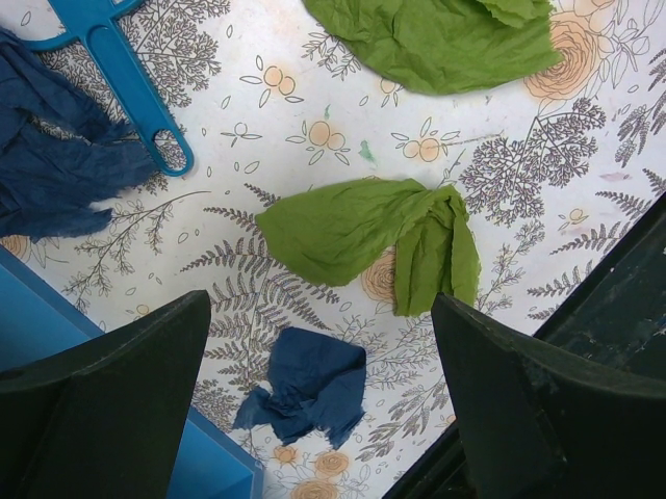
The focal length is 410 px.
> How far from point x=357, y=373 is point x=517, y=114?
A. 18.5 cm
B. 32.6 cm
A
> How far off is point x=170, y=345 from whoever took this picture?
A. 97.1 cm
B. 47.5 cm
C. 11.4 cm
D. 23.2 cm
C
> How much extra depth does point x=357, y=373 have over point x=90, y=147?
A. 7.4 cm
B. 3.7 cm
A
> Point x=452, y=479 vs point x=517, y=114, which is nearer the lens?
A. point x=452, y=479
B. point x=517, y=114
B
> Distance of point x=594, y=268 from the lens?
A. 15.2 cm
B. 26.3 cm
B
